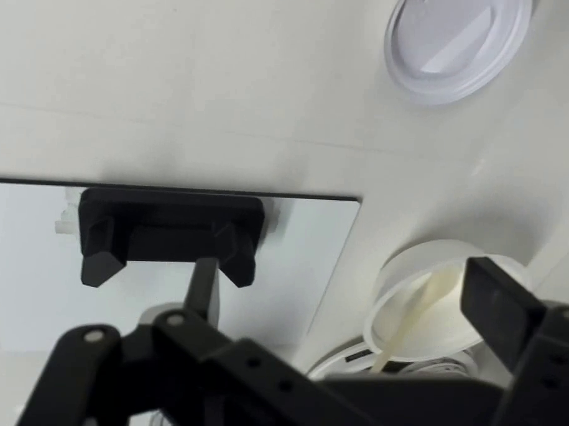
Operator: Does the point at (178, 265) lie farther from the camera than the point at (188, 200)? Answer yes or no.
Robot: yes
Operator: Nearer to camera: the point at (85, 27), or the point at (236, 224)?
Robot: the point at (85, 27)
Operator: How far is the point at (425, 156) from where the picture was taken? (Unit: mm)
Robot: around 370 mm
Operator: The point at (180, 177) further away than the point at (31, 113)? Answer yes or no.
Robot: yes
Operator: what's the real distance the point at (425, 156) to the point at (178, 265)
(Unit: mm)
Robot: around 225 mm
